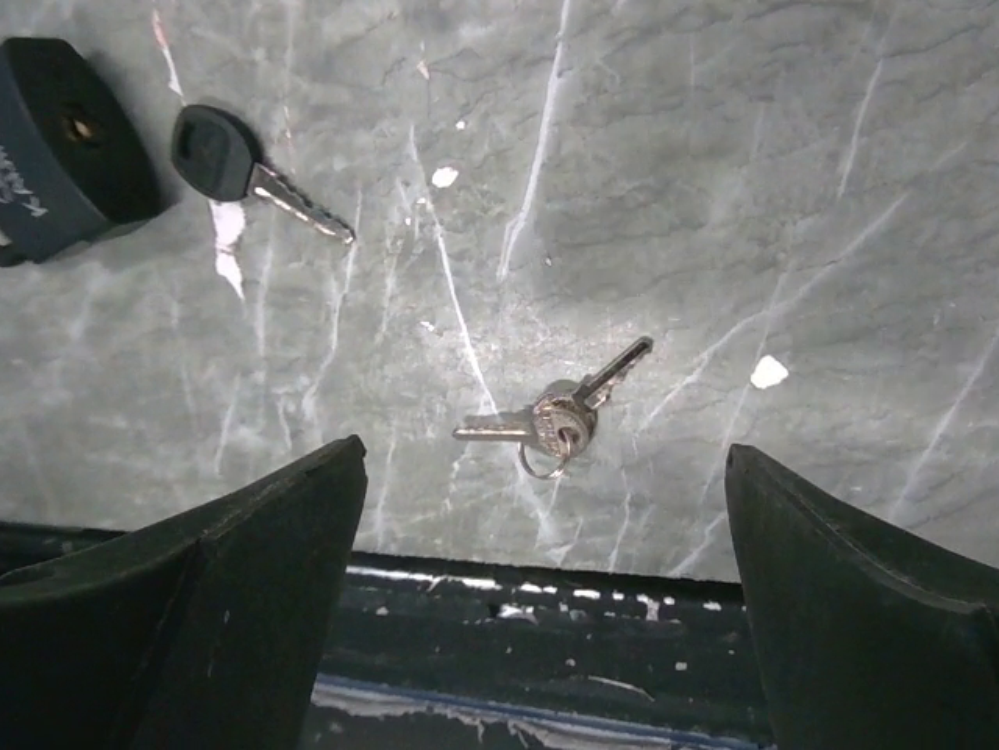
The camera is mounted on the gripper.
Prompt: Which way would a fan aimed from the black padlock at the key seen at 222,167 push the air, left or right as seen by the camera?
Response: right

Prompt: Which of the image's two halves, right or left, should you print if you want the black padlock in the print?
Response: left

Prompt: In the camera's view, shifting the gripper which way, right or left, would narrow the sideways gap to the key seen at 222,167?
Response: left

